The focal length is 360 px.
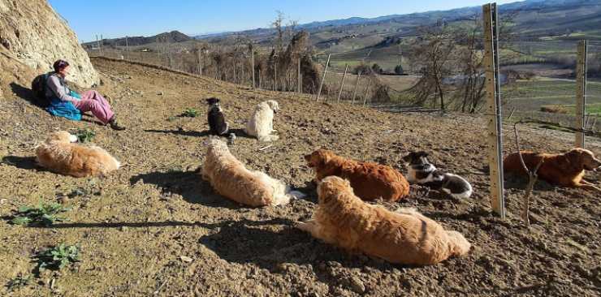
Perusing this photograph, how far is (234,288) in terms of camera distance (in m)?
3.52

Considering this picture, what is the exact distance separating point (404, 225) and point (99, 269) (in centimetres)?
316

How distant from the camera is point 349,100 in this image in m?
25.4

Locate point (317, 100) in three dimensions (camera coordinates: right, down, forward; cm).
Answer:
(70, -195, 1455)

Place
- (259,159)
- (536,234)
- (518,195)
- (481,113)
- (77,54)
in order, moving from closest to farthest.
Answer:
(536,234)
(518,195)
(259,159)
(77,54)
(481,113)

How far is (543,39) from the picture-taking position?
6781 cm

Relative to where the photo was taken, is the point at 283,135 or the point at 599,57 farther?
the point at 599,57

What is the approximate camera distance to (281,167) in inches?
275

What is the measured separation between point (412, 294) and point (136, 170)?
5.04m

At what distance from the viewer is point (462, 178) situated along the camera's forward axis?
19.3ft

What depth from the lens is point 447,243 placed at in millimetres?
3910

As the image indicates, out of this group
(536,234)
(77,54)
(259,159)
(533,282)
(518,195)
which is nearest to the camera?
(533,282)

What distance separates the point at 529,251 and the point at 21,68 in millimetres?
11130

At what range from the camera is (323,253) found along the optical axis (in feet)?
13.4

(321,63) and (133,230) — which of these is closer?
(133,230)

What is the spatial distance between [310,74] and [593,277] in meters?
28.1

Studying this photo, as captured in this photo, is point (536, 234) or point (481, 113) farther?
point (481, 113)

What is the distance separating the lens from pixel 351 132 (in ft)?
32.3

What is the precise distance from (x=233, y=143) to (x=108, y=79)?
7193 mm

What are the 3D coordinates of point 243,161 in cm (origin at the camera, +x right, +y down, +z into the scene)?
(-117, 26, 736)

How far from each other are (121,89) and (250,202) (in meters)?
9.43

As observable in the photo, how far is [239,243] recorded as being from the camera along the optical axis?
4.34 m

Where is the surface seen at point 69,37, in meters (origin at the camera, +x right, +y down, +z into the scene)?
(-7.36, -3.53, 11.49)
